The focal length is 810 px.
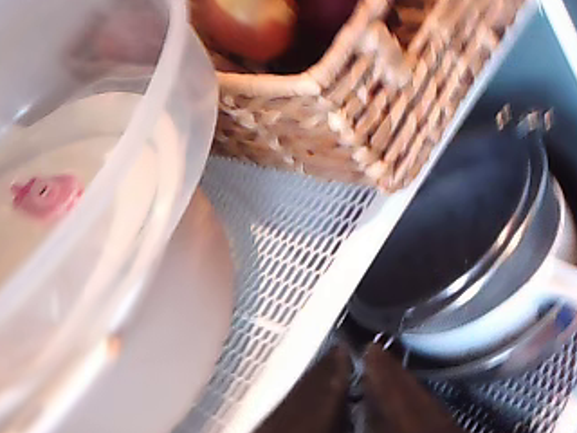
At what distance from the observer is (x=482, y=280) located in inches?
24.68

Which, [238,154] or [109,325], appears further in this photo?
[238,154]

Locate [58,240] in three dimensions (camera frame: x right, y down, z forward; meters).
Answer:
(-0.098, 0.010, 0.358)

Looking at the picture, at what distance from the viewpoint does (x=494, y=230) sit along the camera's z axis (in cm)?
65.1

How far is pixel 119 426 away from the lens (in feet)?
1.385

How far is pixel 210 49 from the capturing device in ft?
1.913

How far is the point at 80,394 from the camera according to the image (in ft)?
1.217

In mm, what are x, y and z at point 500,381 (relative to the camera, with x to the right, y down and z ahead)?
(192, 150, 735)

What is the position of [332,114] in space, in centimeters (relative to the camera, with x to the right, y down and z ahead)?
(2.3, -5.4, 42.8)

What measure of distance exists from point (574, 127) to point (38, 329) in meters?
0.552

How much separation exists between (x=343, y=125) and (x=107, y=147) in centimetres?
15.1

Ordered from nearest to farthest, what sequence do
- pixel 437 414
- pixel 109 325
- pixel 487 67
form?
1. pixel 437 414
2. pixel 109 325
3. pixel 487 67

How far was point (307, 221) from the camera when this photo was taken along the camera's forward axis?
53.1 cm

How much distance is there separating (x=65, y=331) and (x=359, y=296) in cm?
39.4

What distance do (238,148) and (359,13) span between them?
170 mm

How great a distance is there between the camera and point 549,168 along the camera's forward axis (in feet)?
2.364

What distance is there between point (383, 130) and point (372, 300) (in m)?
0.293

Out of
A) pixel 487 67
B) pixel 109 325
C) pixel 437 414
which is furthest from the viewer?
pixel 487 67

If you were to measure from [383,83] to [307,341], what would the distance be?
15.4 centimetres

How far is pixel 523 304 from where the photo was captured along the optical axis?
0.639 metres

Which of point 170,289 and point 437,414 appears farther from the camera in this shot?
point 170,289

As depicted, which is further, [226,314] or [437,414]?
[226,314]

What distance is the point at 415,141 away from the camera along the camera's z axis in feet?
1.559
